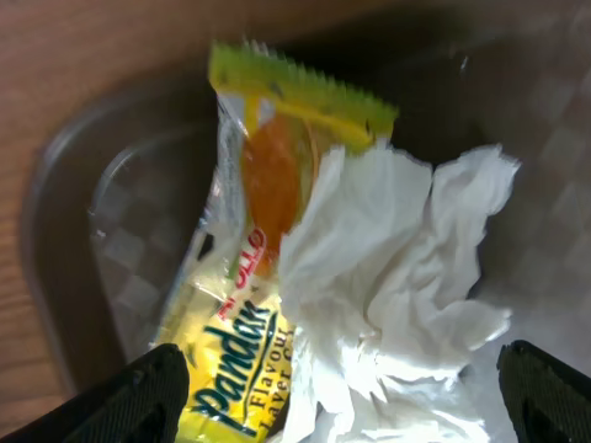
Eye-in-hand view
> If your eyes travel down the frame, which of the white tissue located at column 379, row 271 or the snack wrapper located at column 294, row 115 is the final one they meet?
Options: the white tissue | the snack wrapper
the white tissue
> Cropping slivers off the image's lower edge, which object is lost sooner, the white tissue located at column 379, row 271 or the snack wrapper located at column 294, row 115?
Options: the snack wrapper | the white tissue
the white tissue
